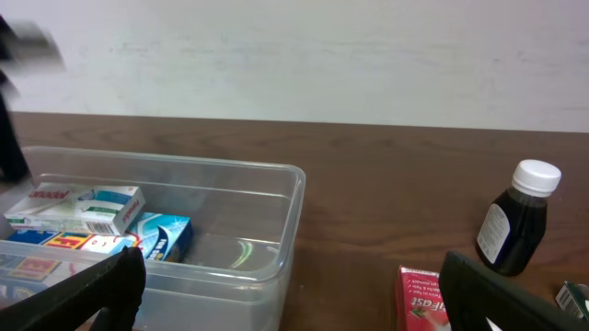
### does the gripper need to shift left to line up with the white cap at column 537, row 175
No

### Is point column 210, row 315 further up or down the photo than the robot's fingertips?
Point column 210, row 315 is further down in the photo.

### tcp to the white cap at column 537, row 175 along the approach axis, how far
It's 14.8 centimetres.

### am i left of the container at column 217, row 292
No

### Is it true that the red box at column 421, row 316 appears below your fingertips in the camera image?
Yes.

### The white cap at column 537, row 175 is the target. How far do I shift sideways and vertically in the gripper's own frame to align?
Move 20.2 centimetres to the right and 3.8 centimetres down.

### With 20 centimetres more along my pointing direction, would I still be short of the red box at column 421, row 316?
No

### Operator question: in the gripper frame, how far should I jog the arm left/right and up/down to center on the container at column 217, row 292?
To center the container at column 217, row 292 on the tool axis, the gripper moves 4.8 centimetres to the left and 8.2 centimetres down.

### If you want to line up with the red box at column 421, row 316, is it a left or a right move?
For the red box at column 421, row 316, it's right.

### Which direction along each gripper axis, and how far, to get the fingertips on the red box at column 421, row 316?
The fingertips will meet the red box at column 421, row 316 after a gripper-frame move of 9.7 centimetres to the right, 12.4 centimetres down and 8.3 centimetres forward.

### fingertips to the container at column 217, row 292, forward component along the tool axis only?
6.6 centimetres in the pointing direction.

